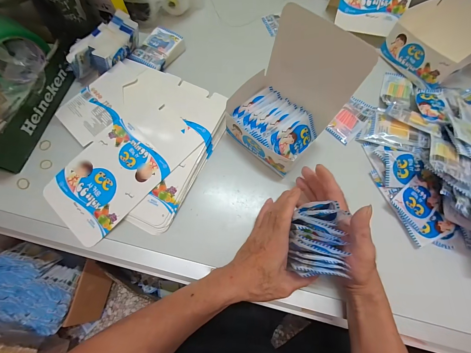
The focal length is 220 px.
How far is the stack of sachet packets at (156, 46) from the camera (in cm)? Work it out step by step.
Endpoints: (128, 58), (184, 41)
Real size ≈ 12.4 cm
Size in pixels = √((184 − 128)² + (58 − 41)²) = 59 px
Depth = focal length × real size ÷ size in pixels = 220 × 12.4 ÷ 59 = 46.2 cm
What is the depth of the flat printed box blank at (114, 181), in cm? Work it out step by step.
Endpoints: (52, 209), (134, 128)
Real size ≈ 19.7 cm
Size in pixels = √((134 − 52)² + (209 − 128)²) = 115 px
Depth = focal length × real size ÷ size in pixels = 220 × 19.7 ÷ 115 = 37.7 cm
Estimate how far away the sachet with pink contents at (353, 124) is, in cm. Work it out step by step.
Endpoints: (365, 102), (335, 138)
Real size ≈ 9.2 cm
Size in pixels = √((365 − 335)² + (138 − 102)²) = 47 px
Depth = focal length × real size ÷ size in pixels = 220 × 9.2 ÷ 47 = 43.1 cm
